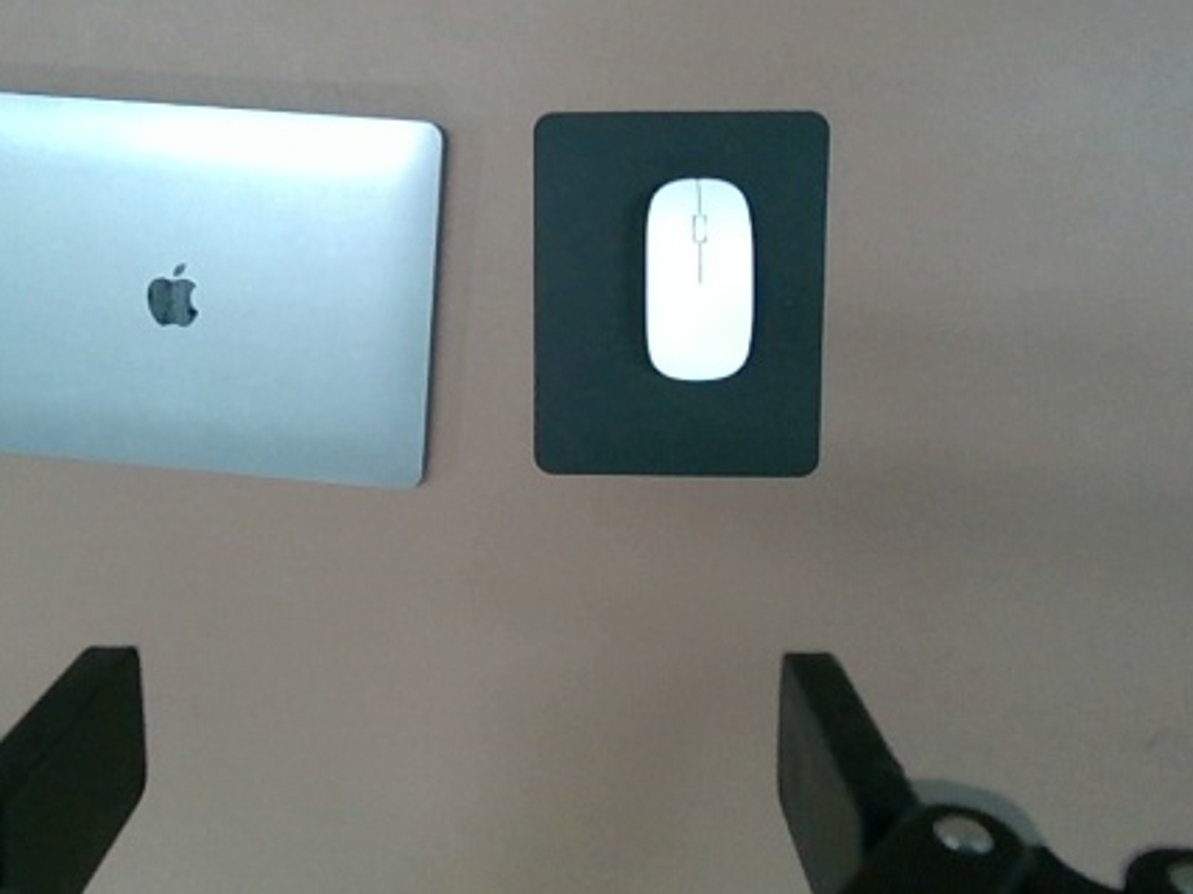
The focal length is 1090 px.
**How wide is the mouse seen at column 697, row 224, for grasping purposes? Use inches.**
approximately 2.3 inches

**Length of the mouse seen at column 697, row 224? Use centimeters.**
approximately 11.1 centimeters

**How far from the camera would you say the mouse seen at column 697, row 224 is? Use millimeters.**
approximately 584 millimeters

